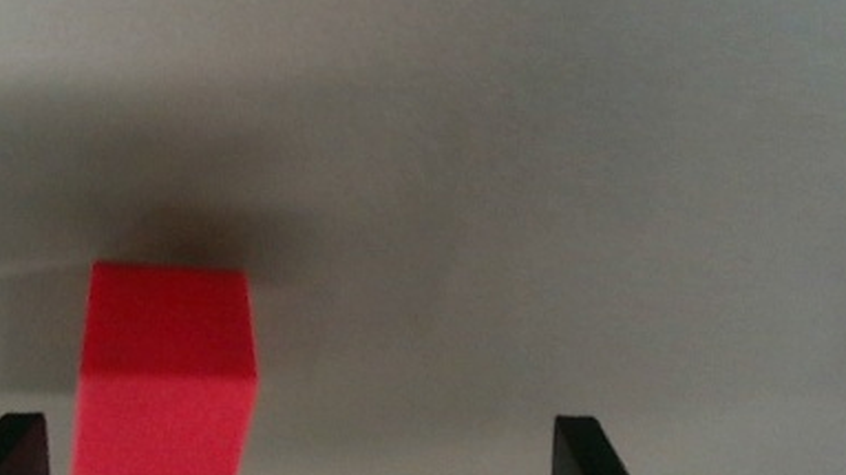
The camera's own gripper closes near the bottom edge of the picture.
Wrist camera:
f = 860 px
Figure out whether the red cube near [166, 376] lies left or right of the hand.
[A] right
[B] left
B

